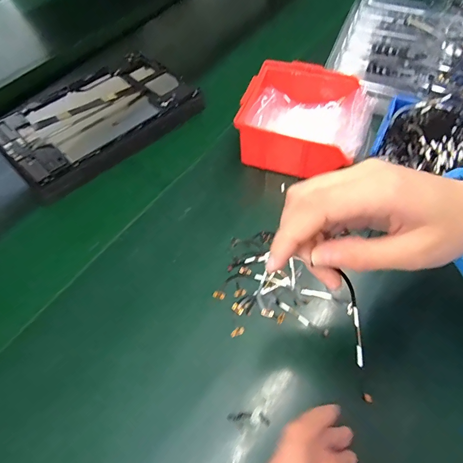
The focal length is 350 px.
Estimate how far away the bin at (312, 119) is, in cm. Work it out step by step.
Opposite edges: (233, 119), (369, 118)
True size ~ 16.6 cm
Apparent size = sqrt((369 - 233)**2 + (119 - 118)**2) = 136 px
Distance from the camera = focal length * true size / apparent size = 350 * 16.6 / 136 = 42.7 cm
